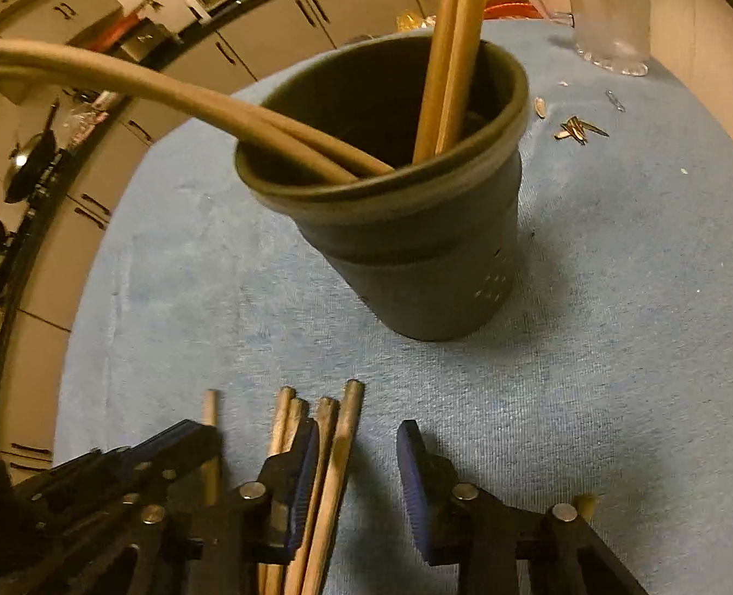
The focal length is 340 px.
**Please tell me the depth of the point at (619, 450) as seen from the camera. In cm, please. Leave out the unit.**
9.3

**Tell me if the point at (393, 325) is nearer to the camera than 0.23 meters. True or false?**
true

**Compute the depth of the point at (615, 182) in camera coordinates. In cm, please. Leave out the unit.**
14.0

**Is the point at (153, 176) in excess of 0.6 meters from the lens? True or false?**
false

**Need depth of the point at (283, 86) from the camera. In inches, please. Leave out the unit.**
3.7

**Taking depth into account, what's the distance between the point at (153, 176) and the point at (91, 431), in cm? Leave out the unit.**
31.5

